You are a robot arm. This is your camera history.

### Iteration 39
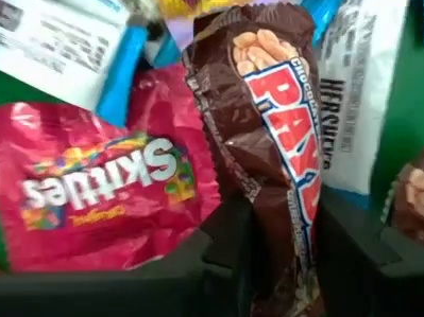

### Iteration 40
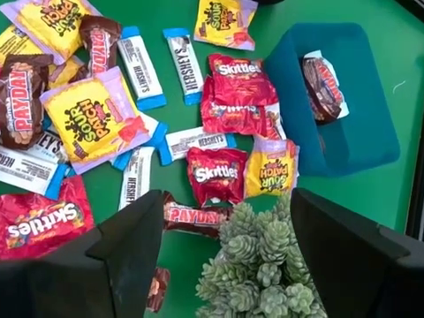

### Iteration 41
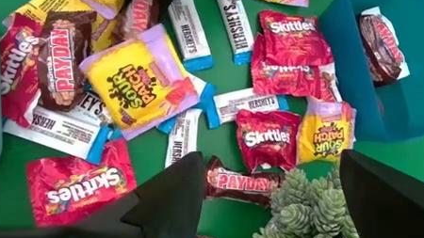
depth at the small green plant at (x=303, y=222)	219 mm
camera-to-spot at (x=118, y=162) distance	288 mm
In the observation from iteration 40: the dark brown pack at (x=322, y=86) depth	379 mm
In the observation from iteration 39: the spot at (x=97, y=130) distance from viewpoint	126 mm
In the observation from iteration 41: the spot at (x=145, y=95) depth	284 mm
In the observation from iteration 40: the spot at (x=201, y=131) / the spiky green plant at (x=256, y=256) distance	156 mm
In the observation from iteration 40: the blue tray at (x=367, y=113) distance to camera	396 mm
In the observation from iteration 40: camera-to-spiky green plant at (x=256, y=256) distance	231 mm
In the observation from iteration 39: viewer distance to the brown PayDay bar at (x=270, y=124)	77 mm
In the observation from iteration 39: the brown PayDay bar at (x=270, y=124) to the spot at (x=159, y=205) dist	66 mm
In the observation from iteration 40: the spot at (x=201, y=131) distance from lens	331 mm
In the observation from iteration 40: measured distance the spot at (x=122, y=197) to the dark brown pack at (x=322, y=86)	283 mm
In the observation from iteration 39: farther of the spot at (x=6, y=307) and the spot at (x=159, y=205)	The spot at (x=159, y=205)
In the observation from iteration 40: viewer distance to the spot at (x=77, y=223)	267 mm
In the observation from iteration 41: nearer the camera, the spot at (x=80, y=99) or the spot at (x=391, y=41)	The spot at (x=80, y=99)
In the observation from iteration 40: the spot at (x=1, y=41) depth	267 mm
